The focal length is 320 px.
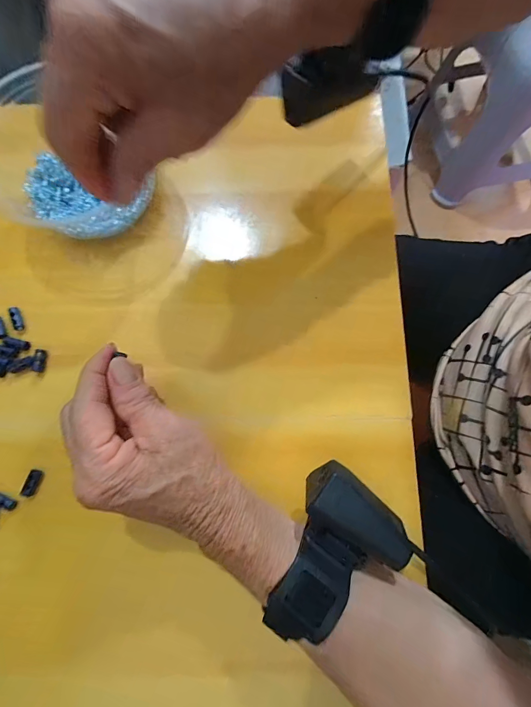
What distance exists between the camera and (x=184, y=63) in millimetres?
128

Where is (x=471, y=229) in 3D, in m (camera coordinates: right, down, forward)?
(0.541, -0.327, 0.847)

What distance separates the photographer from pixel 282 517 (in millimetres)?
206

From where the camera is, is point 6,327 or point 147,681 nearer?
point 147,681

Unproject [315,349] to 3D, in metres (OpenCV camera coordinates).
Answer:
(0.040, -0.003, 0.261)

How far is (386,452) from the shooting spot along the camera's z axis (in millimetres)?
242

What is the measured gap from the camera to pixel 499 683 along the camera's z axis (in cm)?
17.1

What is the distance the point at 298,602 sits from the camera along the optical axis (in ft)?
0.59

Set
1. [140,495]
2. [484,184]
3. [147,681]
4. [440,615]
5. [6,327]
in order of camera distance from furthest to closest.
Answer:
[484,184]
[6,327]
[147,681]
[440,615]
[140,495]

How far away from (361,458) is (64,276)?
11.09 inches

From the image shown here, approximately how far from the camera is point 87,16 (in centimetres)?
11.2

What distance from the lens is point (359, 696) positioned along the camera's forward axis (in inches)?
6.83

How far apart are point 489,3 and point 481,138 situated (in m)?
0.70

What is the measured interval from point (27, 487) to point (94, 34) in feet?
0.88

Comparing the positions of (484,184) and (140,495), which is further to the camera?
(484,184)

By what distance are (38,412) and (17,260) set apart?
0.13m

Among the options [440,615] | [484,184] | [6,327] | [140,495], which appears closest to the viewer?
[140,495]

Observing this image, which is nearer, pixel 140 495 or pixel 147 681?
pixel 140 495

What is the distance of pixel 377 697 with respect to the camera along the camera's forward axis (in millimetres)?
172

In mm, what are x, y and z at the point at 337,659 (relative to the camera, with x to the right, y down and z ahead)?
(40, 168, 176)

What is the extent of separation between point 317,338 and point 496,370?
15.0cm

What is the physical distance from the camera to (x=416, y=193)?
2.717 ft
